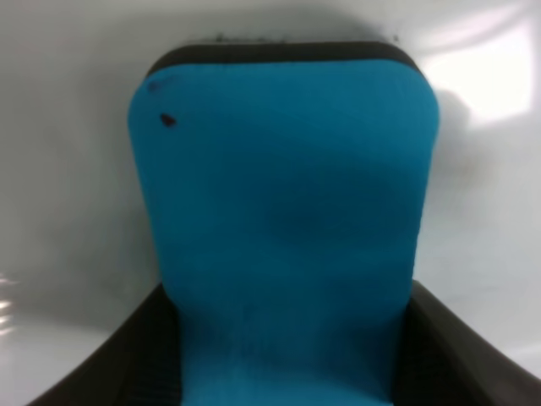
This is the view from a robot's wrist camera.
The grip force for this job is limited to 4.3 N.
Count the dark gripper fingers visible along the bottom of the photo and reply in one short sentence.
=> There are two dark gripper fingers.
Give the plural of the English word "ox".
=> Oxen
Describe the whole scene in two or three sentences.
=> A flat-faced blue object with rounded corners and a dark far edge fills the middle of the view, with a small dark mark near its upper left corner. Dark gripper fingers come in from the lower left and lower right on either side of it. The background is a blurry pale grey surface with bright glare at the upper right.
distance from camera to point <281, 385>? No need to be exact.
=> Its depth is about 13 cm.
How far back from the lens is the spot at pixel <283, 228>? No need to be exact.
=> It's about 11 cm away.
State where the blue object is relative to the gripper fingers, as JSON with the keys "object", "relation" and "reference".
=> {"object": "blue object", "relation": "between", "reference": "gripper fingers"}
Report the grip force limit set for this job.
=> 4.3 N
